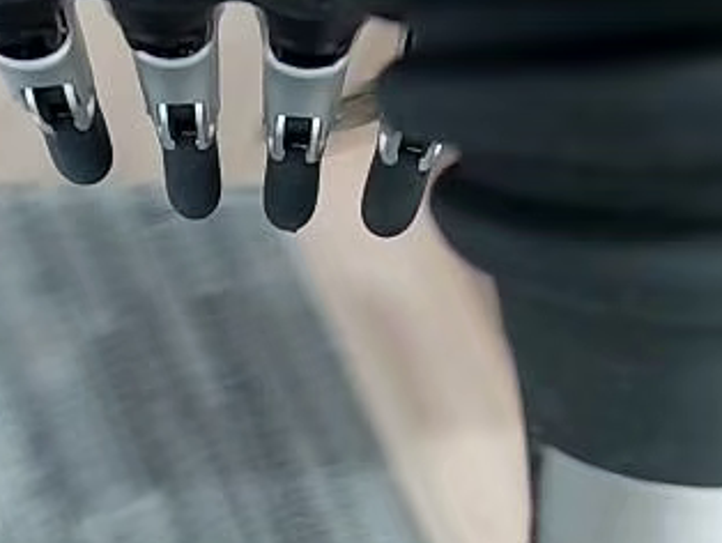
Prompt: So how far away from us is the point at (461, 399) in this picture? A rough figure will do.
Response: 25 in from the camera.

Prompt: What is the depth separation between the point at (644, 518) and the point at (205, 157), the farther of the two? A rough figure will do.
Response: Around 4 in deeper.

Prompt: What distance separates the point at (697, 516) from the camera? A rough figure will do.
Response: Approximately 3 in.

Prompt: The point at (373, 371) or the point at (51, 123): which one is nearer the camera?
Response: The point at (51, 123) sits closer.

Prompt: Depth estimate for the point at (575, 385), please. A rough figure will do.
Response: It's about 3 in away.

